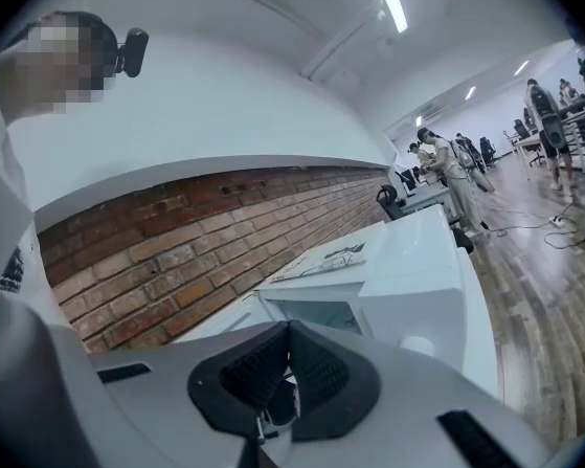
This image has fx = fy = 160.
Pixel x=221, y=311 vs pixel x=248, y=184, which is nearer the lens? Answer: Pixel x=221, y=311
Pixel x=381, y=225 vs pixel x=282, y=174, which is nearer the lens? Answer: Pixel x=381, y=225
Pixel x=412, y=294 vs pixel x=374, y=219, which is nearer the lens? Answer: Pixel x=412, y=294
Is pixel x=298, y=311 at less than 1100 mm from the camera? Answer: Yes
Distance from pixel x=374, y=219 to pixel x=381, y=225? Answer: 1249 mm
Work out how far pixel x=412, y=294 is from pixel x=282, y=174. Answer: 829 mm
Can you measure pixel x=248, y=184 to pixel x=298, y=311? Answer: 550 mm
